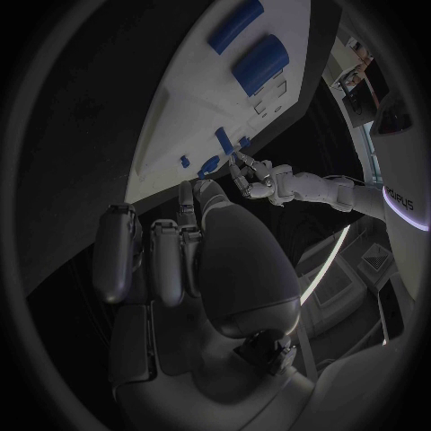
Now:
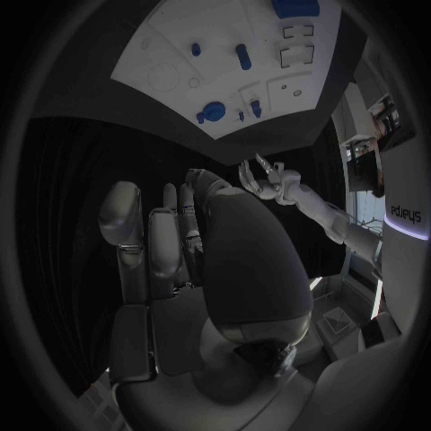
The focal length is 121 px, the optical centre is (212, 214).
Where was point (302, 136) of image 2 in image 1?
[291, 119]
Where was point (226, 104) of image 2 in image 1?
[219, 154]
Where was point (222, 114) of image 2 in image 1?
[217, 162]
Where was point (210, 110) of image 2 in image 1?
[208, 167]
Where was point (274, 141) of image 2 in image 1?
[267, 137]
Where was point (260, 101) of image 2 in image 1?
[246, 134]
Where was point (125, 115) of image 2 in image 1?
[142, 208]
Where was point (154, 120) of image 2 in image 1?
[166, 195]
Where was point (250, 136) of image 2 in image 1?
[245, 150]
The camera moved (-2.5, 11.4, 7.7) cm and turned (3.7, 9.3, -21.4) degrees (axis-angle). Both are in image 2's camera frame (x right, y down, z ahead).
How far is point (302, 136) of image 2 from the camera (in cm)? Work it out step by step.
Same point in image 1: (291, 119)
Lens distortion: too large to triangulate
Estimated depth ≈ 42.9 cm
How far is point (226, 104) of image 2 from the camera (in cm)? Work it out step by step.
Same point in image 1: (219, 154)
Lens distortion: too large to triangulate
Estimated depth ≈ 26.1 cm
